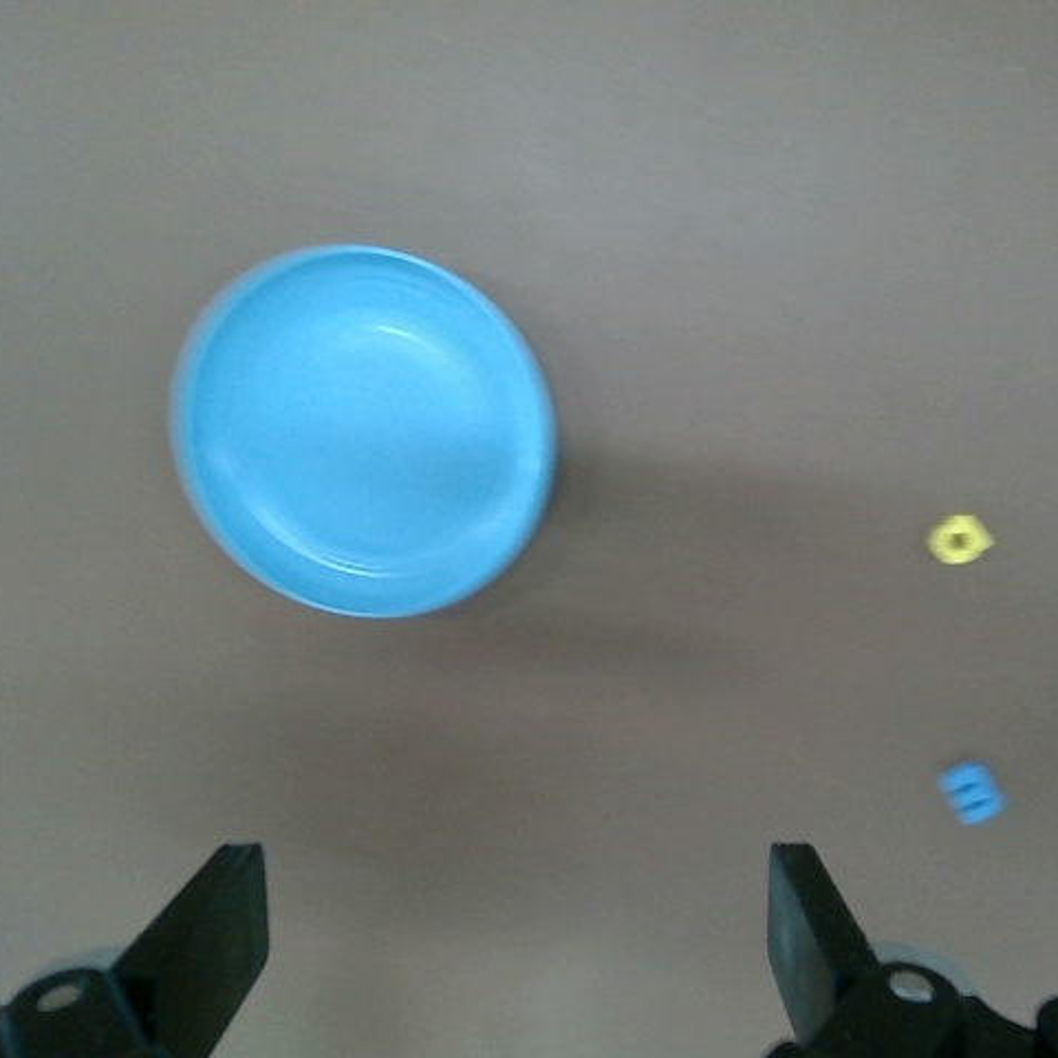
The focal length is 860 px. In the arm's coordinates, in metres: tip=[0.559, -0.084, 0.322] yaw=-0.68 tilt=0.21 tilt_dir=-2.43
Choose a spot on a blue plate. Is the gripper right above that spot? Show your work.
Blue plate: pixel (362, 428)
Going straight down, the gripper lands at: (575, 476)
Gap right in the picture ≈ -0.116 m
Gap up in the picture ≈ 0.030 m
Picture right, in the arm's axes = (cos(yaw), sin(yaw)) = (cos(-0.68), sin(-0.68)) = (0.778, -0.629)
Picture up, in the arm's axes = (-sin(yaw), cos(yaw)) = (0.629, 0.778)
Move = gap right × picture right + gap up × picture up = -0.116 × (0.778, -0.629) + 0.030 × (0.629, 0.778) = (-0.071, 0.096) m
Target = tip + move = (0.559, -0.084) + (-0.071, 0.096) = (0.488, 0.012) m
Distance to move = √((-0.071)² + 0.096²) = 0.119 m
Lined up (within 0.02 m)? 0.119 ≥ 0.02, so no
